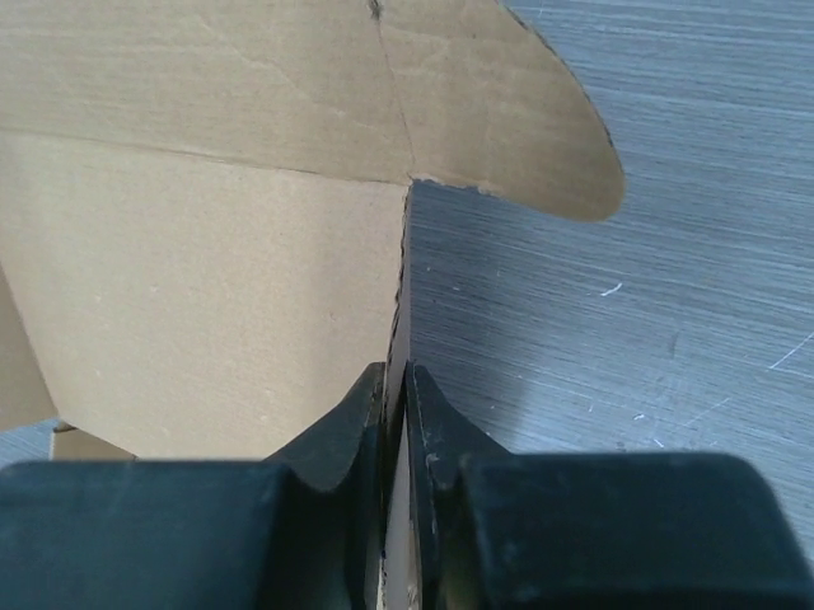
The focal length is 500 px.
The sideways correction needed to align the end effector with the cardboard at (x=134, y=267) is 12.9 cm left.
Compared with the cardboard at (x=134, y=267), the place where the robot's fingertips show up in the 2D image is lower.
